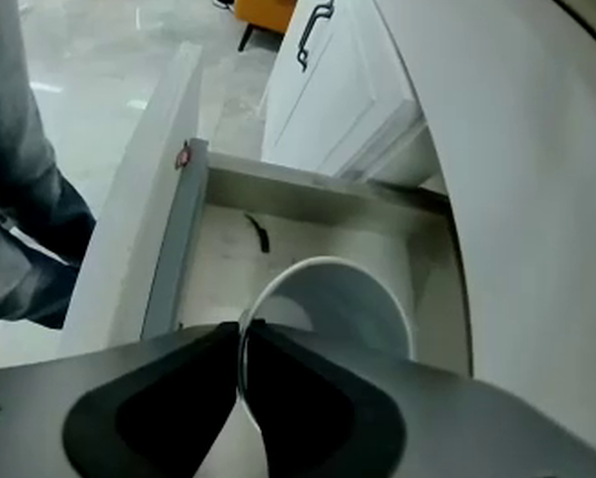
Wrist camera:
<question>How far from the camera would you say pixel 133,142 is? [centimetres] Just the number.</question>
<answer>9.2</answer>
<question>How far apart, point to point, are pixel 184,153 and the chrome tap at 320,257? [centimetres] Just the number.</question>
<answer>chrome tap not found</answer>
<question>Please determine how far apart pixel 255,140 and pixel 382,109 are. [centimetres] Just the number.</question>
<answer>76.8</answer>
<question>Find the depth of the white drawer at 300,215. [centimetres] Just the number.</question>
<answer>24.0</answer>
